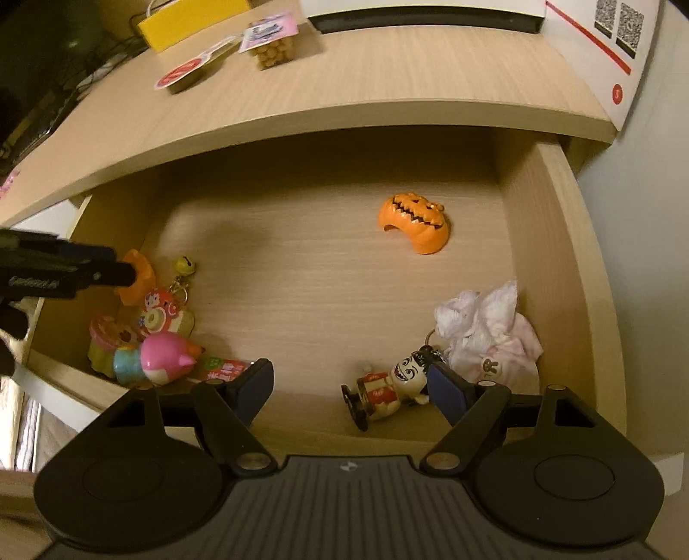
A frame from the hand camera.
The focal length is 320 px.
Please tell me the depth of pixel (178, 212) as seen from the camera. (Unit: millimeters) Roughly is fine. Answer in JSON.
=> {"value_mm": 339}
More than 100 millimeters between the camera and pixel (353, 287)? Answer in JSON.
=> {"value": true}
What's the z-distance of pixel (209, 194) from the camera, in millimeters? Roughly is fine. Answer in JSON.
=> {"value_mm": 340}
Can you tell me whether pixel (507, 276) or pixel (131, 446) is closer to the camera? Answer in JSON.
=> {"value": "pixel (131, 446)"}
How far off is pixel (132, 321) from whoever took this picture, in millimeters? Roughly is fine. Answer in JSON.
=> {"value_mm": 271}
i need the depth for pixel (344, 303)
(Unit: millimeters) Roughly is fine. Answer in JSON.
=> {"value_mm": 259}
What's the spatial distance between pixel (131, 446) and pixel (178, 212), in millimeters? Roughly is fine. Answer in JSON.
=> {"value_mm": 355}
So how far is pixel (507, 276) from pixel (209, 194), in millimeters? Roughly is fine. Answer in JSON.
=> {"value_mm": 326}
